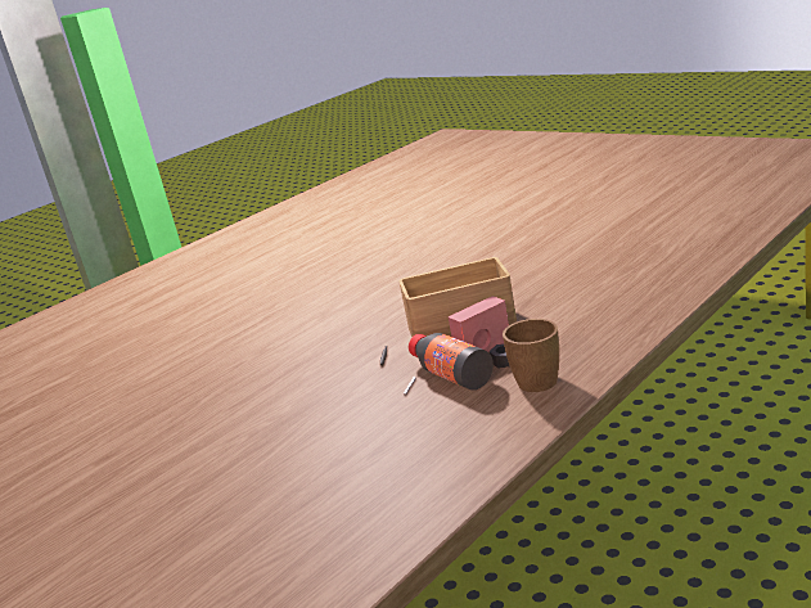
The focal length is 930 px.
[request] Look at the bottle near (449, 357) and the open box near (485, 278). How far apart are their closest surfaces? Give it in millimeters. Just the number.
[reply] 27
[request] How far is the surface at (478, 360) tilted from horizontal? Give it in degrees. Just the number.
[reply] 90
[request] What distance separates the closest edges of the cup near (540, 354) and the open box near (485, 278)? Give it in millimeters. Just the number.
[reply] 126
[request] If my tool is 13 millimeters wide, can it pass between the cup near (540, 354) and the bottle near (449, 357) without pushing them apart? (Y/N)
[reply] Y
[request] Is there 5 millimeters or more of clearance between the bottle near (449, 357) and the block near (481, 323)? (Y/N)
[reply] Y
